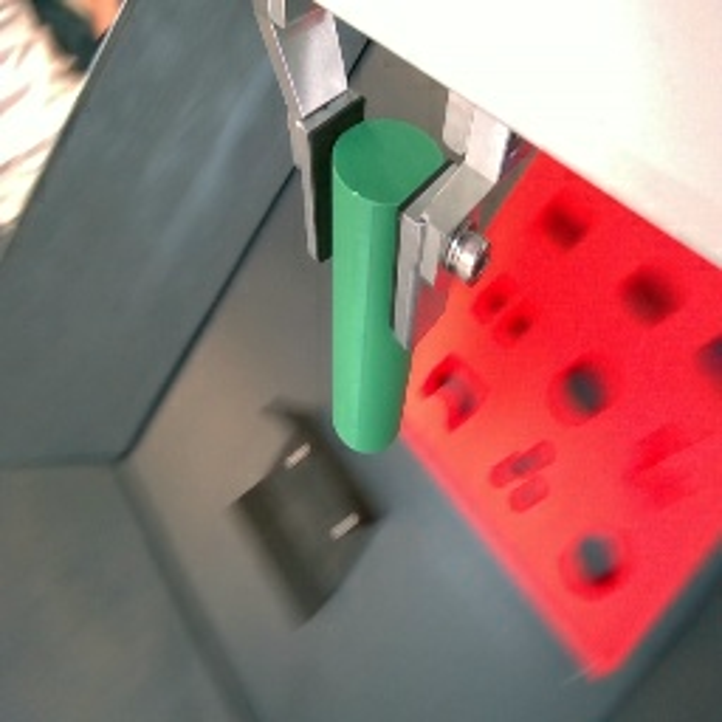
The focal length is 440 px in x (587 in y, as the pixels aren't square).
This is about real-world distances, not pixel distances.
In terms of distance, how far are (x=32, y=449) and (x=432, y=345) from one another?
51.6cm

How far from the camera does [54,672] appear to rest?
0.451 meters

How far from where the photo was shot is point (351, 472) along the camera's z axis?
1.484 feet

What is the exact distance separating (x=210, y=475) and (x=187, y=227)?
222mm

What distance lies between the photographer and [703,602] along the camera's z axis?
32.5cm

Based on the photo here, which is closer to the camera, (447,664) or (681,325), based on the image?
(681,325)

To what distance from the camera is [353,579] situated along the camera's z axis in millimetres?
437

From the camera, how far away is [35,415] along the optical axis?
54.5 cm

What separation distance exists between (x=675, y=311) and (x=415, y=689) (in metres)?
0.320

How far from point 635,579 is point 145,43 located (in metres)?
0.585

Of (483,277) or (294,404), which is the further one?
(294,404)

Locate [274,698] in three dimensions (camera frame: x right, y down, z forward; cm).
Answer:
(-8.1, 26.4, 45.5)

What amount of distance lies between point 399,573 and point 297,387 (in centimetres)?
18.2

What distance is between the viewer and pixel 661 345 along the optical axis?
1.042 ft

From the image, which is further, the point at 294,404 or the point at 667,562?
the point at 294,404

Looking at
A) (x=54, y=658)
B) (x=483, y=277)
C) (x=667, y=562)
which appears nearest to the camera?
(x=667, y=562)

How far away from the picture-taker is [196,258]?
20.75 inches

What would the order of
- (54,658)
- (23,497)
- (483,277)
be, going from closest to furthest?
(483,277) < (54,658) < (23,497)

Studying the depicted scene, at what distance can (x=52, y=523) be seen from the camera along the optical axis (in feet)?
1.725

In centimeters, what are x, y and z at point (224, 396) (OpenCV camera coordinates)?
(-15.5, 3.2, 52.8)

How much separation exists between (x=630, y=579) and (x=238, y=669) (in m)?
0.387

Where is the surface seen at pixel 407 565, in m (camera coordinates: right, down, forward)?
(0.052, 0.146, 0.418)

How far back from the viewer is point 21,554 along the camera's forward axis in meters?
0.503
